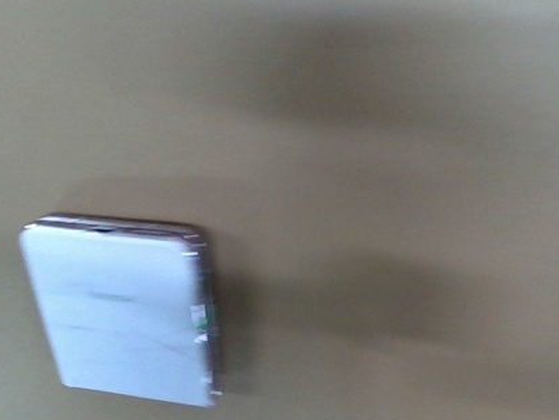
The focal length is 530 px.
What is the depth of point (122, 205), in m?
0.21
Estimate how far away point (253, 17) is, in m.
0.17
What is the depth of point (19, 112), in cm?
20.0
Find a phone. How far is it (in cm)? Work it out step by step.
Pixel: (123, 286)
Opposite edges: (38, 309), (213, 309)
Size in the image = 213 - 38 = 175 px
Real size ≈ 7.5 cm
Depth = focal length * real size / size in the image = 530 * 7.5 / 175 = 22.7 cm
